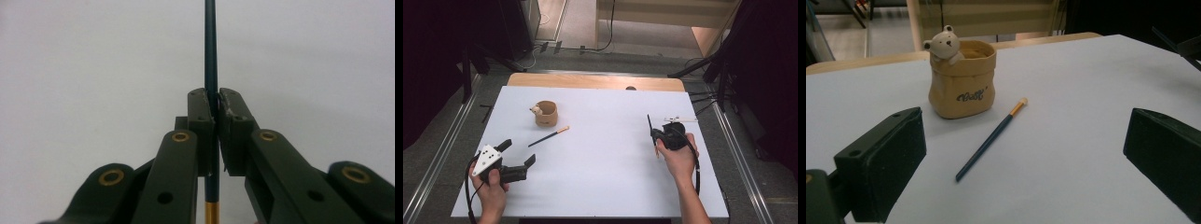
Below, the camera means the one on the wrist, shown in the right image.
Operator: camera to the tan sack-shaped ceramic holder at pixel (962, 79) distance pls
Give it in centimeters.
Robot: 22.1 cm
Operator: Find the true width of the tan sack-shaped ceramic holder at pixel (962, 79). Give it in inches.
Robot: 2.8 in
